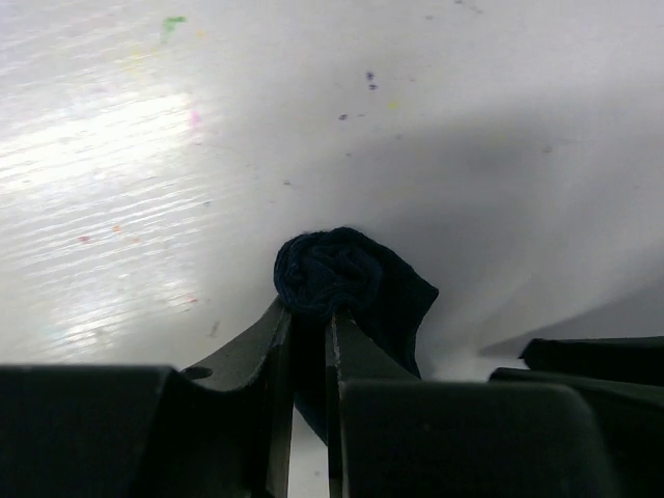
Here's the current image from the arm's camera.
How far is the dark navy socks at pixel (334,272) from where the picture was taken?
The camera is separated from the dark navy socks at pixel (334,272) by 5.5 in.
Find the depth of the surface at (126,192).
The image puts the surface at (126,192) at a depth of 5.6 in.
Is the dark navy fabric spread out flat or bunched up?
Bunched up
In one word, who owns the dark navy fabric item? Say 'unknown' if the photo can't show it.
Unknown
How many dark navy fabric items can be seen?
Just one
